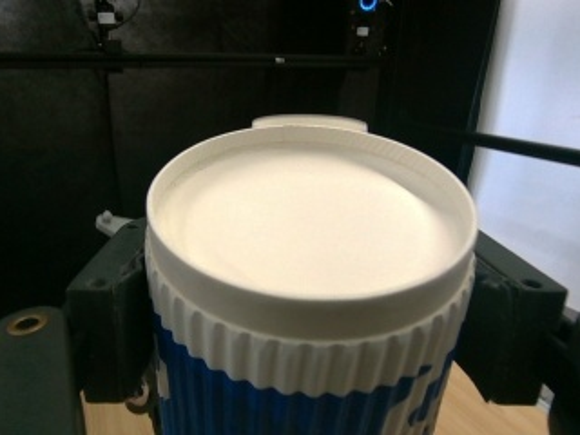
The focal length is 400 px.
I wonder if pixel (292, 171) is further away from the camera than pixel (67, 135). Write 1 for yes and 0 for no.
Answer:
0
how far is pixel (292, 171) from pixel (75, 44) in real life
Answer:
121 centimeters
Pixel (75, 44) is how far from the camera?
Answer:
104 centimeters
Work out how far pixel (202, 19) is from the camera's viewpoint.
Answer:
120 centimeters
